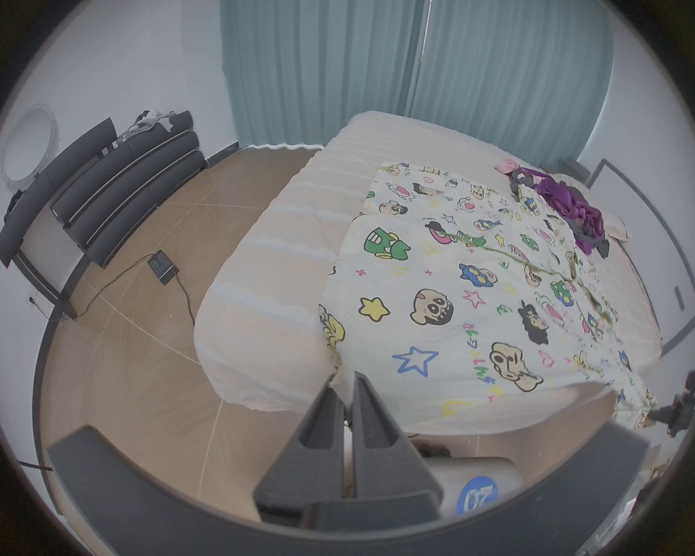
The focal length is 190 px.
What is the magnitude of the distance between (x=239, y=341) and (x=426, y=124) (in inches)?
52.42

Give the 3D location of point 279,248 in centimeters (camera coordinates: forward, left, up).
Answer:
(21.5, 8.0, 3.5)

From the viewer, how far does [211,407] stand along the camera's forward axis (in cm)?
41.8

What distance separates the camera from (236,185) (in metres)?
1.123

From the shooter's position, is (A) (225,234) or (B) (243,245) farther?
(A) (225,234)

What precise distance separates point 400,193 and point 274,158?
1.669 metres

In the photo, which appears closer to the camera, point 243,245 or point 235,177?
point 243,245

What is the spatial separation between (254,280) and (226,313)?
0.147ft

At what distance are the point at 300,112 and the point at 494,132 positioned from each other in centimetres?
168.3

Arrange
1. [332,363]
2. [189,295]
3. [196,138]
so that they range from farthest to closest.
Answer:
1. [196,138]
2. [189,295]
3. [332,363]

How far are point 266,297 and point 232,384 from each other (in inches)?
5.01

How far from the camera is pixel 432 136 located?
667mm

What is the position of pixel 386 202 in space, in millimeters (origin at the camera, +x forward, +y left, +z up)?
(254, -57, 108)

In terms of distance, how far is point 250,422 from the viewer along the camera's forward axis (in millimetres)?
417

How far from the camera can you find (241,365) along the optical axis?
0.505 ft

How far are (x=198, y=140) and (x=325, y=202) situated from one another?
182.0 cm

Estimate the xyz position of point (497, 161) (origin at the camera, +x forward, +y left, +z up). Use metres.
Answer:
(0.617, -0.683, 0.529)

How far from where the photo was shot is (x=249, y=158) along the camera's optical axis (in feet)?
4.733

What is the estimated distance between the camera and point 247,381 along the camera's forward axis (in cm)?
16.6

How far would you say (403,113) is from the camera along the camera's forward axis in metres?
1.161

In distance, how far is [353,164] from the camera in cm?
37.7

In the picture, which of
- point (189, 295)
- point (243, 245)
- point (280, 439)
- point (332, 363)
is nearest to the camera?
point (332, 363)

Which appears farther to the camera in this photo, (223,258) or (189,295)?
(223,258)
